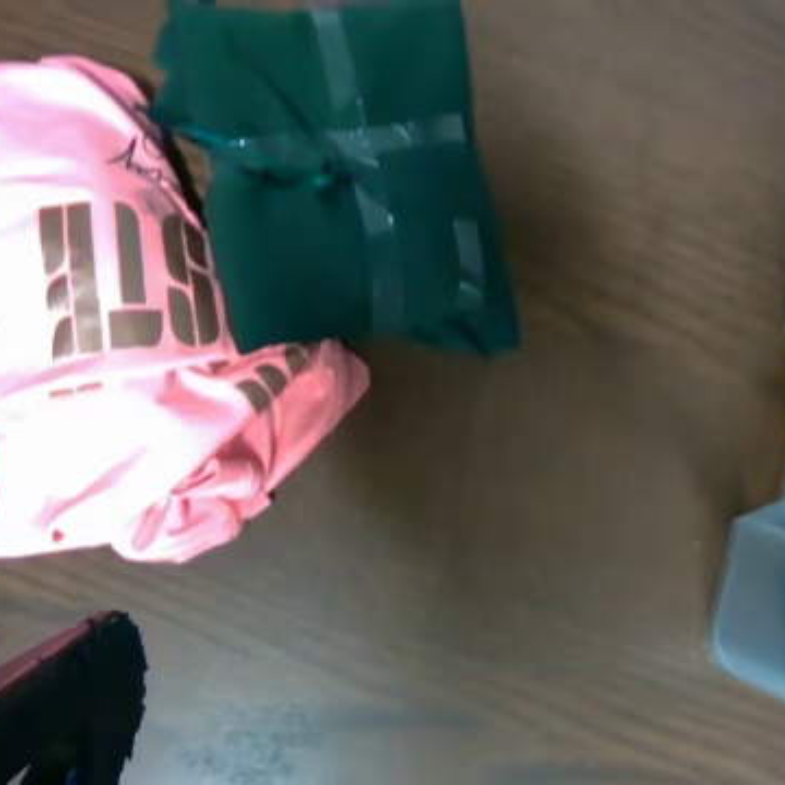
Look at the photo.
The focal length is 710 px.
**If I push the pink shirt located at column 66, row 308 from its right side, will it move toward the centre or away from the centre of the photo?**
away from the centre

**Which half of the picture would contain the part of the pink shirt located at column 66, row 308, left or right, after a flip that keeps the left and right edges where they are?**
left

